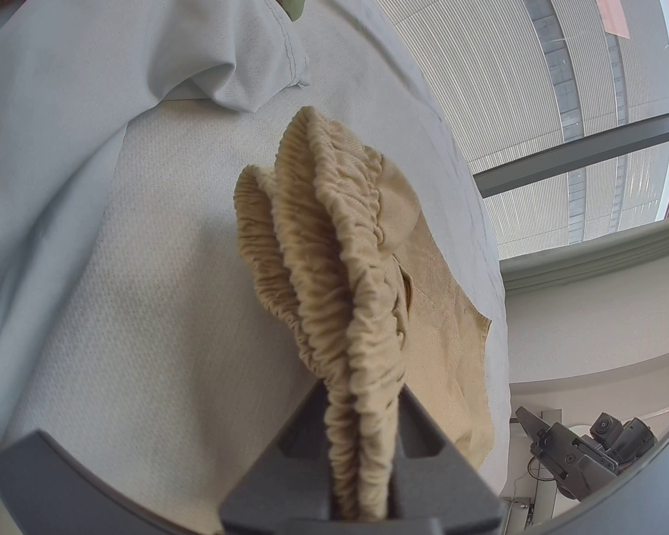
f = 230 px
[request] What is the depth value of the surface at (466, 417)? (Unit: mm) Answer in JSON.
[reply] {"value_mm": 213}
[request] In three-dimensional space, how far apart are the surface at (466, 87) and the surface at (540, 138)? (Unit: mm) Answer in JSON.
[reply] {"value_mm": 528}
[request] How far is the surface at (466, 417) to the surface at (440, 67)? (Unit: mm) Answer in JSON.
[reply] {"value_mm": 1283}
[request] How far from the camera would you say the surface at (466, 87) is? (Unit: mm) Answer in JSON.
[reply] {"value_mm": 828}
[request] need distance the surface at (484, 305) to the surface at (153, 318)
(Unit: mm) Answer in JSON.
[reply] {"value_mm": 602}
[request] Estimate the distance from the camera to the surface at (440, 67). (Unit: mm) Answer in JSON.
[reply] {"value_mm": 789}
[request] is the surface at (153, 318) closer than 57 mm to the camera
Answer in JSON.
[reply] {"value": false}
